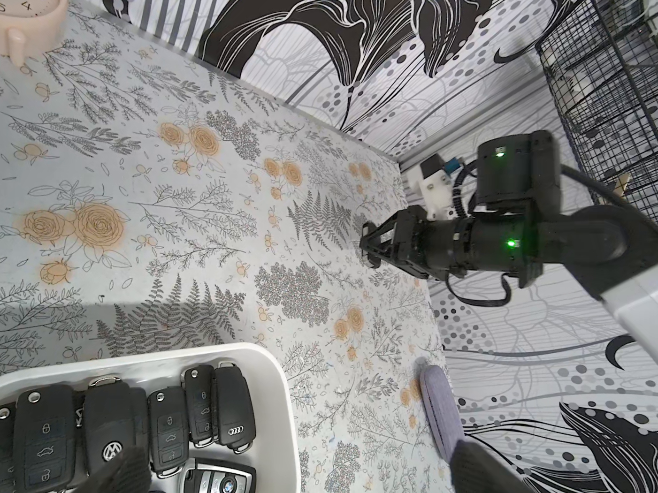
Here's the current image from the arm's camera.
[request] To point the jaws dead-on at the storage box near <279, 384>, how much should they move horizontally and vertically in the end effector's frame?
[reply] left 1.5 centimeters and down 14.6 centimeters
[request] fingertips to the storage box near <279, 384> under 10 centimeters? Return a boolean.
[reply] false
